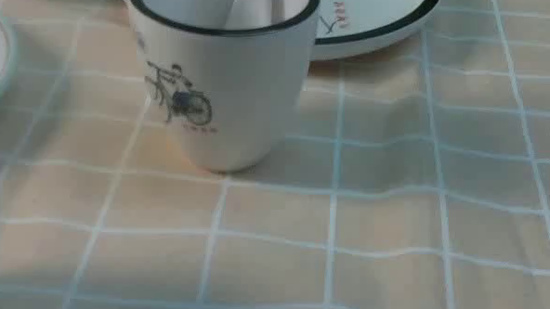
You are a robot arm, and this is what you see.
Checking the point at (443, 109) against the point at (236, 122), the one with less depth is the point at (236, 122).
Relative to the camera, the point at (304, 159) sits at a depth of 38.6 cm.
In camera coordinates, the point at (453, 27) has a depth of 50.5 cm.
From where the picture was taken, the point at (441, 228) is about 34.8 cm away.
